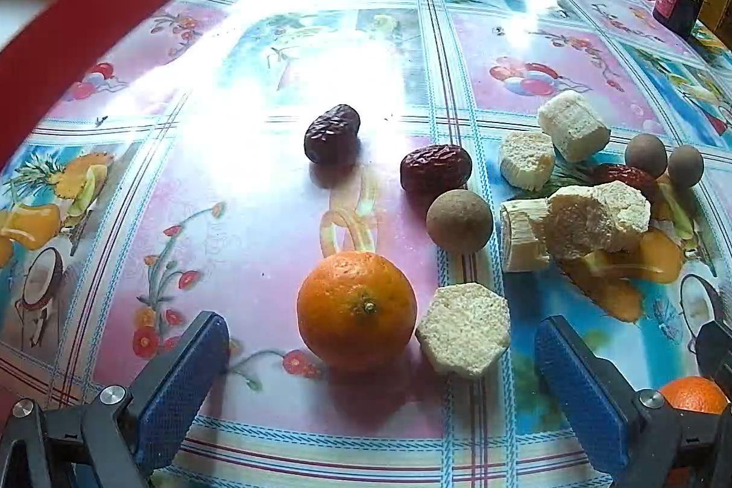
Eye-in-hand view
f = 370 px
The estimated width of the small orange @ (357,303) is 3.2 centimetres.
